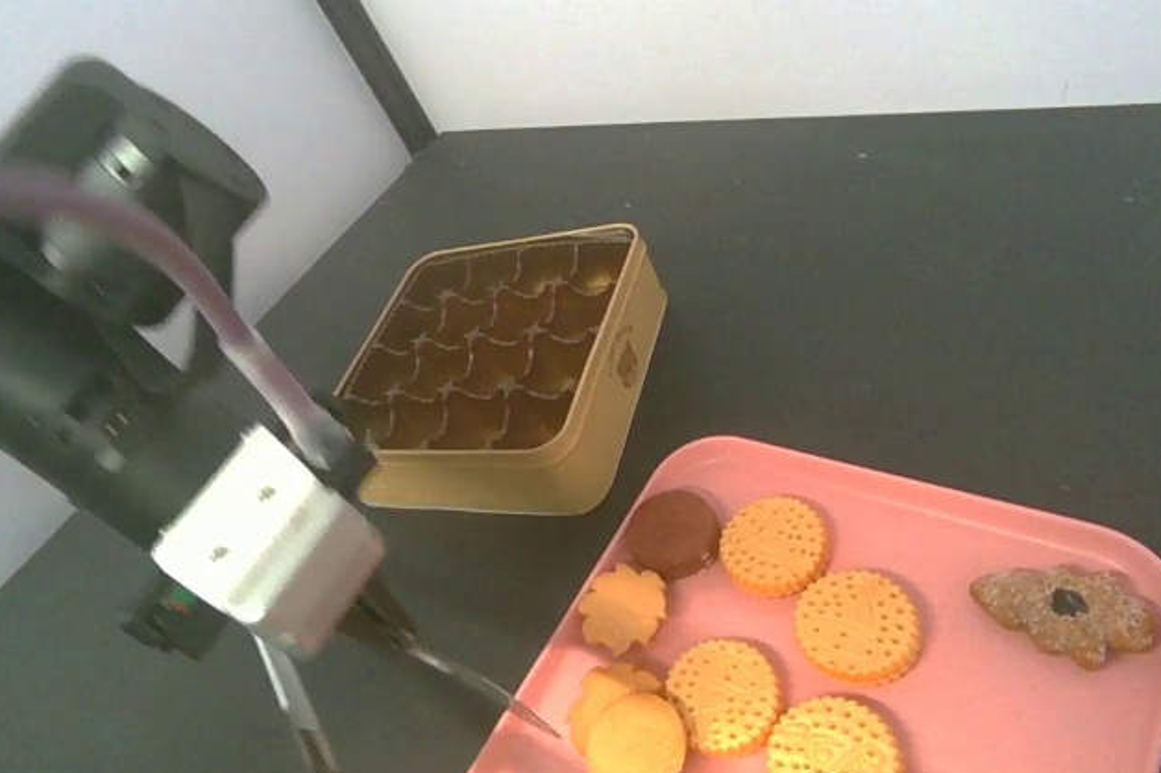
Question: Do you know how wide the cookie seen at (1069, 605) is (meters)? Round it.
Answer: 0.03 meters

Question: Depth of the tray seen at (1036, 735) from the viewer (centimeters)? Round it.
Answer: 27 centimeters

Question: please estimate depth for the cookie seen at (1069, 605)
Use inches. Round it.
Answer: 11 inches

